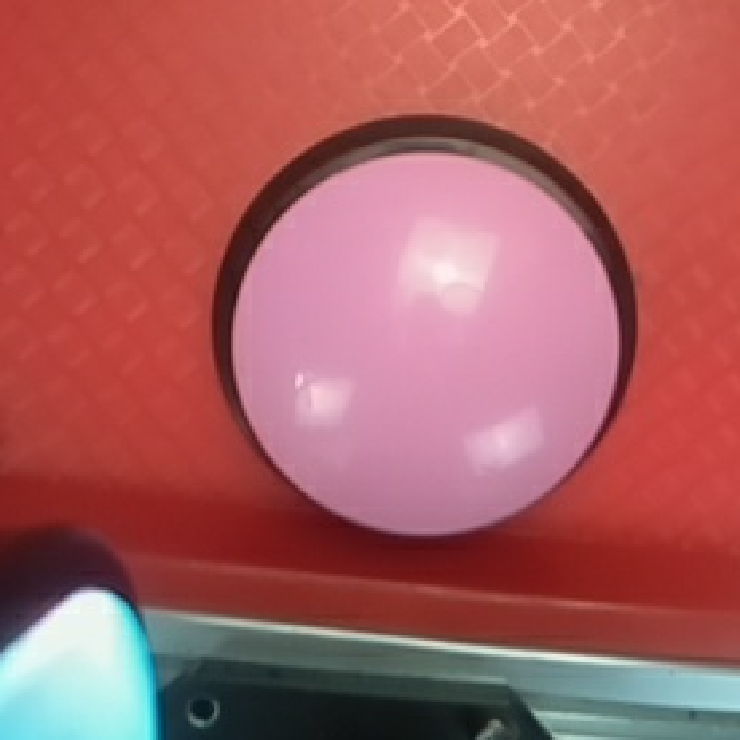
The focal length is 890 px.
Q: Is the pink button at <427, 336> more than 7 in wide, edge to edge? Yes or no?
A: No
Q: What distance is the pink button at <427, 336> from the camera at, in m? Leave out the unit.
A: 0.157
